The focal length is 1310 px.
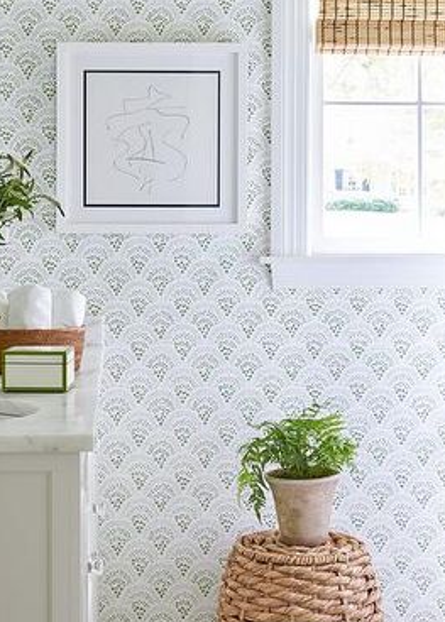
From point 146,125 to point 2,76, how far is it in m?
0.43

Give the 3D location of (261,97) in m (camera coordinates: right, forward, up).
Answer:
(0.11, 3.72, 0.61)

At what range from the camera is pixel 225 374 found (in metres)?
3.75

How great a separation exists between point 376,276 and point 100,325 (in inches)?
31.4

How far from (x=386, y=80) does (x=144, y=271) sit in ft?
2.99

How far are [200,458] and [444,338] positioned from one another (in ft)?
2.55

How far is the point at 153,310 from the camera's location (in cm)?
372

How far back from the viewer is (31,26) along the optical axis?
3.66 meters

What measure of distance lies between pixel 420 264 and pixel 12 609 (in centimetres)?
187

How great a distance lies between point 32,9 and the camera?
144 inches

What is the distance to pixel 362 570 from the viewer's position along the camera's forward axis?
347 cm

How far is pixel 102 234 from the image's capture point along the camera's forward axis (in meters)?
3.69

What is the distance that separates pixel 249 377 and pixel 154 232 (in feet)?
1.63

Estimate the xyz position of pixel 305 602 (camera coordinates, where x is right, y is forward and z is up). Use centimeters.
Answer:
(21, 338, -74)

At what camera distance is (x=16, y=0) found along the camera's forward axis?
12.0 ft

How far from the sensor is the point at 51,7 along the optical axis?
3659 millimetres

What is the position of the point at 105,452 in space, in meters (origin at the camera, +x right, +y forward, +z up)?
(-0.33, 3.74, -0.40)

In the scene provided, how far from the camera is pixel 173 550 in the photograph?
3770mm
